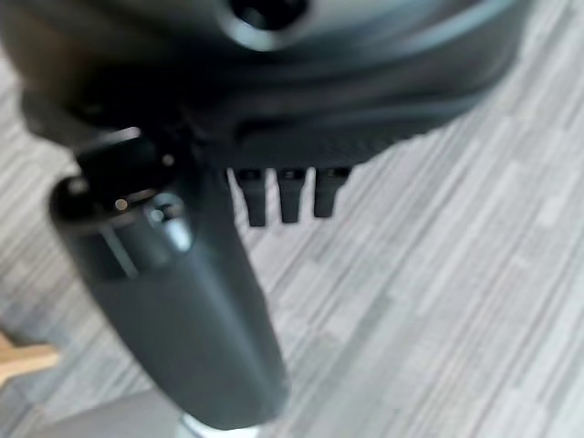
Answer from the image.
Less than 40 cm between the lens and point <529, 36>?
No

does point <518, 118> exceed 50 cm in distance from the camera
Yes

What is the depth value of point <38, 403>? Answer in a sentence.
That's 54.4 cm.

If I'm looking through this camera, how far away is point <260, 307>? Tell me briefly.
Around 8.8 cm.

